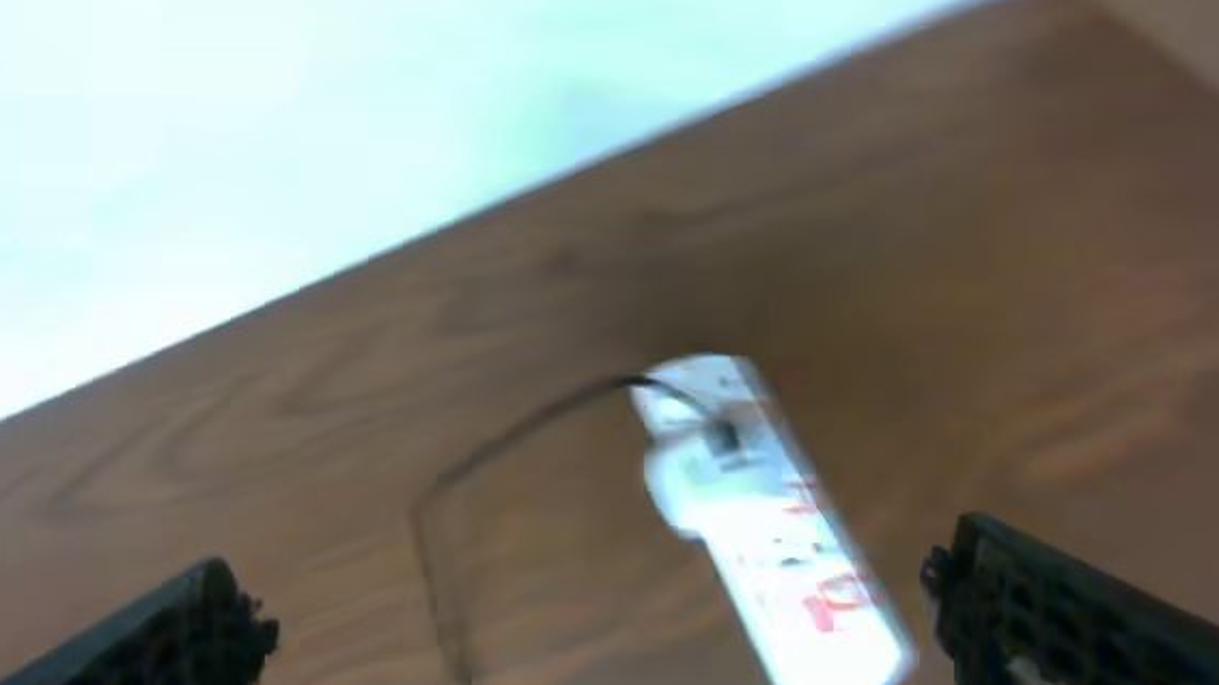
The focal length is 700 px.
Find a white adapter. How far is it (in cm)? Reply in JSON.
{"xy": [739, 498], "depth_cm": 36.6}
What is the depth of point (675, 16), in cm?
49.5
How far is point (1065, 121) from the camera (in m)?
0.481
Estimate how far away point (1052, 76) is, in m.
0.500
